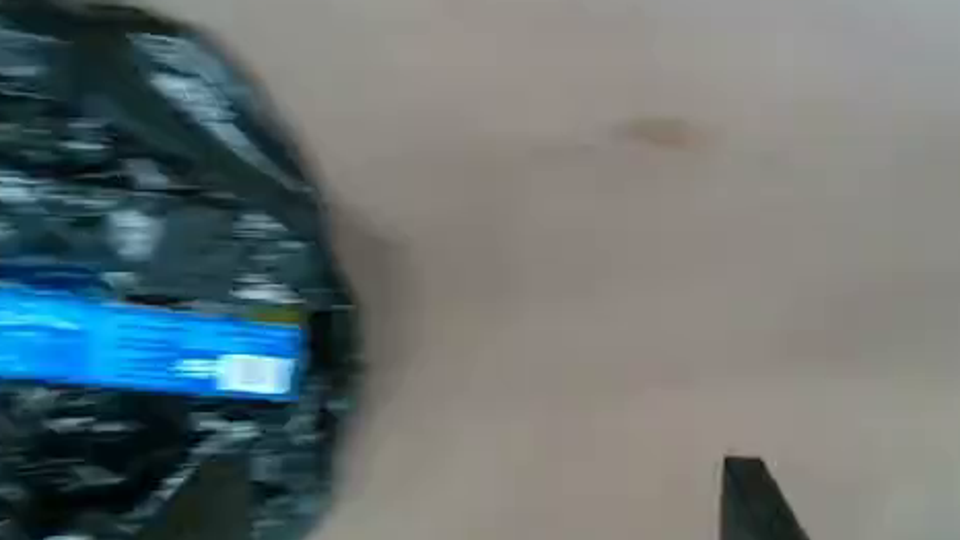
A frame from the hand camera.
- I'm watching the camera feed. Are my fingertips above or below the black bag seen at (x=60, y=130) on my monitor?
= below
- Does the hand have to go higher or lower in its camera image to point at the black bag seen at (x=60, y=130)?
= up
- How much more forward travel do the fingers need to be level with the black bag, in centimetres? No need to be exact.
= 25
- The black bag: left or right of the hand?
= left
